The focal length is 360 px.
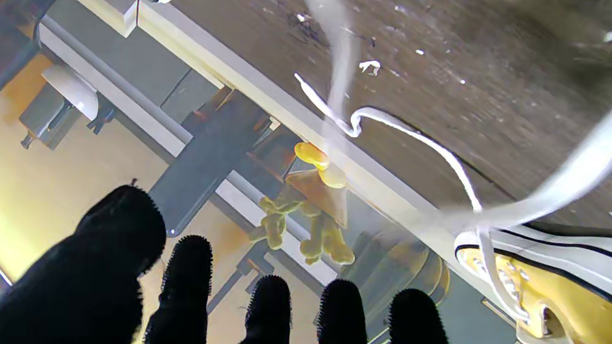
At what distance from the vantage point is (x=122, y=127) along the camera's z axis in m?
0.519

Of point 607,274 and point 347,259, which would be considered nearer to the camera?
point 607,274

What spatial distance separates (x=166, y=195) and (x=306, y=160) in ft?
0.674

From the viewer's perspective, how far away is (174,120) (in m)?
0.520

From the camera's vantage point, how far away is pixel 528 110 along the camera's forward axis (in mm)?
167

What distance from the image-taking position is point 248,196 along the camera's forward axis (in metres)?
0.492

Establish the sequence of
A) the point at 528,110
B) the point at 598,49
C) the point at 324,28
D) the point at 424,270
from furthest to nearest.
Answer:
the point at 424,270
the point at 324,28
the point at 528,110
the point at 598,49

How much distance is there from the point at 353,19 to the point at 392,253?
1.118ft

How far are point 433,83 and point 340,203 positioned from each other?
0.985ft

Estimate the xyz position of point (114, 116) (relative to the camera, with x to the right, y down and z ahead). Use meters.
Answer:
(-0.294, -0.085, 0.522)

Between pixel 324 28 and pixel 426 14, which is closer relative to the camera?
pixel 426 14

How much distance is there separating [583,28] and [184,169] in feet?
1.528

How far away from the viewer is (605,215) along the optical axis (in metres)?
0.197

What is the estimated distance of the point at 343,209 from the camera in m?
0.486

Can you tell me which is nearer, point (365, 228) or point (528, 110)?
point (528, 110)

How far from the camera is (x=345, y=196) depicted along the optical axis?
0.489m

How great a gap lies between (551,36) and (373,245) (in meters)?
0.377

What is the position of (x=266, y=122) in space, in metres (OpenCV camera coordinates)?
(-0.057, -0.068, 0.508)

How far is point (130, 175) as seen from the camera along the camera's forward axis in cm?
50.3

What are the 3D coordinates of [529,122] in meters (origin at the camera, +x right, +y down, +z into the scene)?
(0.095, -0.021, 0.174)

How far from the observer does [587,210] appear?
0.205m

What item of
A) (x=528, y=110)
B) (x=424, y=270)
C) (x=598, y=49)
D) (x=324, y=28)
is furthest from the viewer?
(x=424, y=270)

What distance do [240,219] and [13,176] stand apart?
366 millimetres
